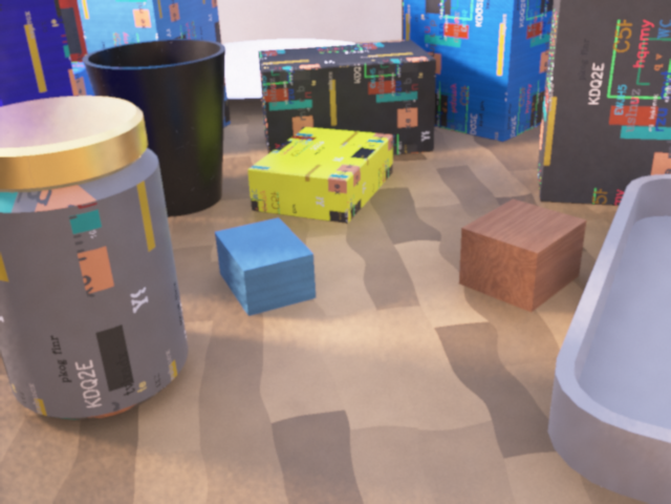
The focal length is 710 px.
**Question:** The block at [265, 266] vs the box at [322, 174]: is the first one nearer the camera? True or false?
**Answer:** true

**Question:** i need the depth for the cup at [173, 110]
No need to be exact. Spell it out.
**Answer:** forty-one centimetres

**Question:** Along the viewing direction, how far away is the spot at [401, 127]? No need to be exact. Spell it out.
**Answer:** fifty-two centimetres

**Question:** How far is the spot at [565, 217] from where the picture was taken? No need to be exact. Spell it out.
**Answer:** thirty-five centimetres

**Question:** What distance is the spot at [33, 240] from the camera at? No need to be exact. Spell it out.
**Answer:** twenty-three centimetres

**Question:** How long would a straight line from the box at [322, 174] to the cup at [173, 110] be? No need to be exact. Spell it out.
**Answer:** nine centimetres

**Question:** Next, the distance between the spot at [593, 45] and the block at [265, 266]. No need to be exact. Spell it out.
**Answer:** twenty-two centimetres

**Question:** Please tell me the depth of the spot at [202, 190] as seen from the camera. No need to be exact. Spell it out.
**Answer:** forty-five centimetres

